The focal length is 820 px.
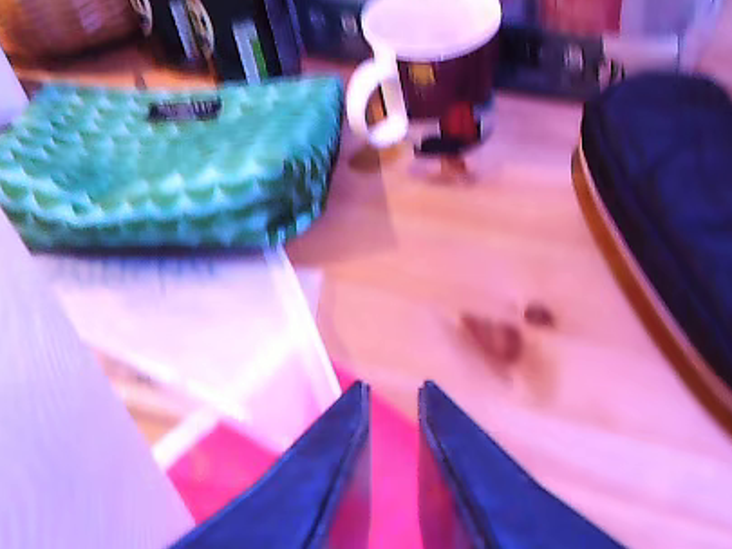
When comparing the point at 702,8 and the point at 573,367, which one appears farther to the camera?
the point at 702,8

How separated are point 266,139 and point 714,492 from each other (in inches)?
11.20

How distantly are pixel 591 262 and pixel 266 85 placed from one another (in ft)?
0.827

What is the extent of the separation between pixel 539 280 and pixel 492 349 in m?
0.051

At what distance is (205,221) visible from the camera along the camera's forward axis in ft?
1.458

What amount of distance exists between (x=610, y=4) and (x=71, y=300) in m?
0.350

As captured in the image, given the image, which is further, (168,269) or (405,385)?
(168,269)

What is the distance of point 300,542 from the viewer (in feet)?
0.278

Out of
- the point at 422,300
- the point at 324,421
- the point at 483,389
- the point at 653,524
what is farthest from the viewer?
the point at 422,300

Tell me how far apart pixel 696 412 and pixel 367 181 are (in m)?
0.233

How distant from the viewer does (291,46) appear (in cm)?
57.0

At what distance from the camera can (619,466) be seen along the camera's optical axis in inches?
13.87

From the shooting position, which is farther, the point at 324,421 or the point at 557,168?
the point at 557,168

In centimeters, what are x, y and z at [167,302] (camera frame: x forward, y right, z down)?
(45.1, -10.9, 1.5)

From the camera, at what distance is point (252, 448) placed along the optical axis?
1.250 ft

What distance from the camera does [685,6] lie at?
47.4 cm

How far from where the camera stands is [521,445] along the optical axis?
366 millimetres

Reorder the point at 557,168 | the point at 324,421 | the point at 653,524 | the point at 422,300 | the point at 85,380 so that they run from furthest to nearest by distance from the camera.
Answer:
the point at 557,168, the point at 422,300, the point at 653,524, the point at 85,380, the point at 324,421

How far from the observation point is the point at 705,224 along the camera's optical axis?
378 millimetres

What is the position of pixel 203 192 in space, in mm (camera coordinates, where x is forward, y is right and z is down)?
(439, -87, -44)

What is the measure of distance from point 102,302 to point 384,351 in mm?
164

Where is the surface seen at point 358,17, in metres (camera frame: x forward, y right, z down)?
(0.557, -0.005, -0.178)

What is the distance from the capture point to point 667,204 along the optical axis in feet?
1.285
